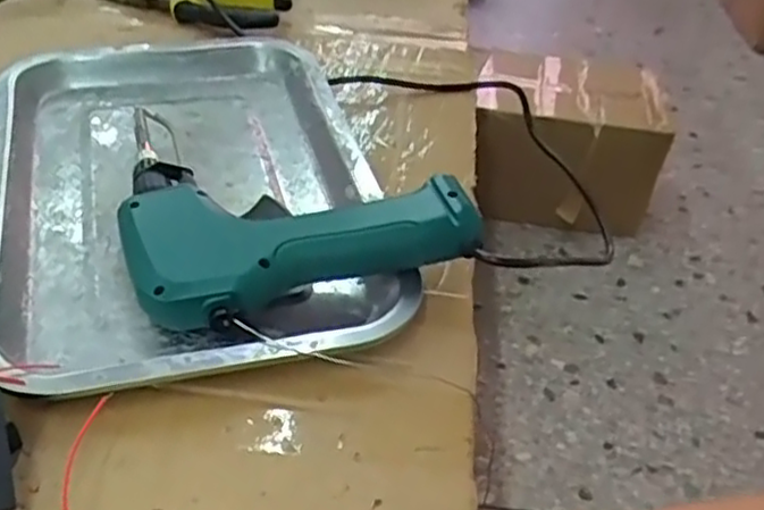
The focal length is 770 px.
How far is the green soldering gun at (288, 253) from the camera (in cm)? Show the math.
Opposite edges: (134, 167), (482, 244)
Physical span ≈ 18.9 cm
Span in the image = √((482 - 134)² + (244 - 167)²) = 356 px
Distance from the camera = focal length × physical span / span in the image = 770 × 18.9 / 356 = 40.9 cm
